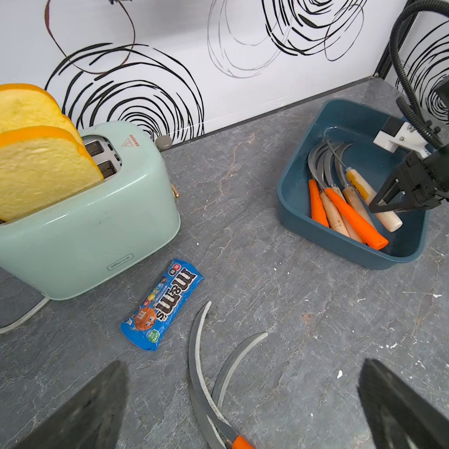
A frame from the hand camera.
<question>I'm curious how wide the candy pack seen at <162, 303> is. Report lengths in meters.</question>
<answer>about 0.052m</answer>
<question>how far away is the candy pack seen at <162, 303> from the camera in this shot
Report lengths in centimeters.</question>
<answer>about 37.7cm</answer>
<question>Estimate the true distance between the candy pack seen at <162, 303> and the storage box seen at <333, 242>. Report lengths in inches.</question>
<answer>about 11.2in</answer>
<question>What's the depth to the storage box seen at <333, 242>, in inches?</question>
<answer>about 16.3in</answer>
